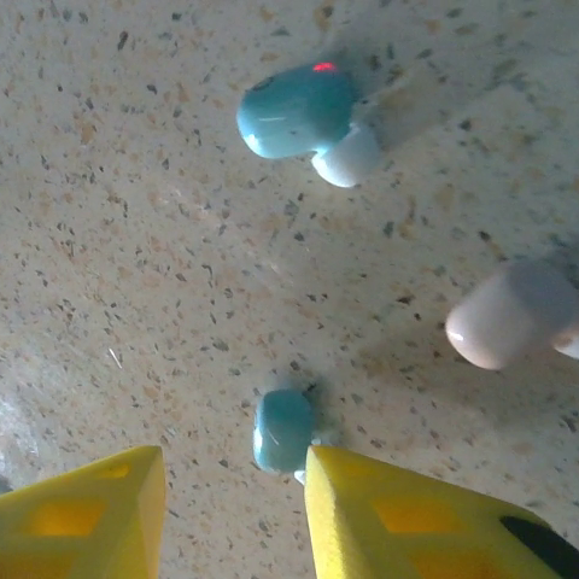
Question: need width of the teal earbud at (284, 430)
Give it in millimetres. Roughly is fine. Format: JSON
Answer: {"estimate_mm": 15}

Question: Which of these two is further from the camera: the teal earbud at (284, 430), the pink earbud at (509, 314)? Format: JSON
Answer: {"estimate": "teal earbud"}

